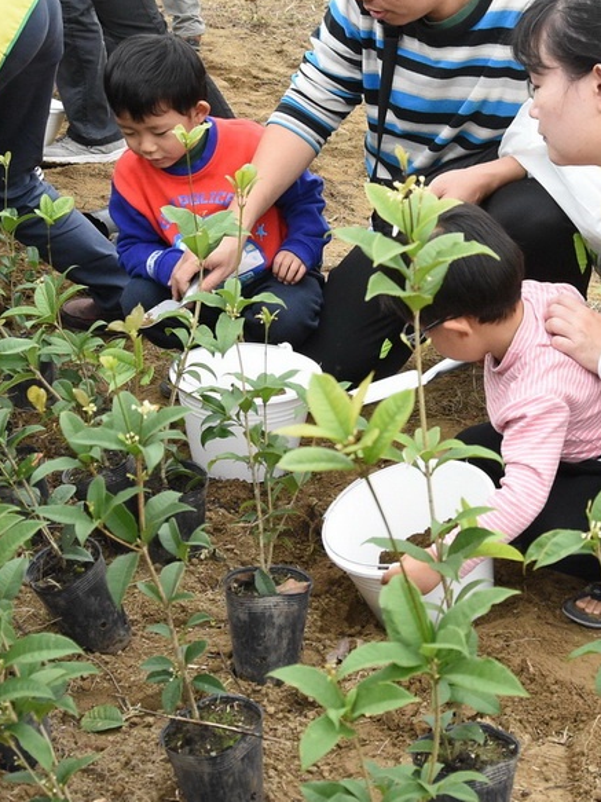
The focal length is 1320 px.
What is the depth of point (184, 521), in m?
2.38
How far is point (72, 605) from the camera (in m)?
2.06
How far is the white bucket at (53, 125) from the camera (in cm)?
457.8
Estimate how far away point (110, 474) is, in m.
2.43
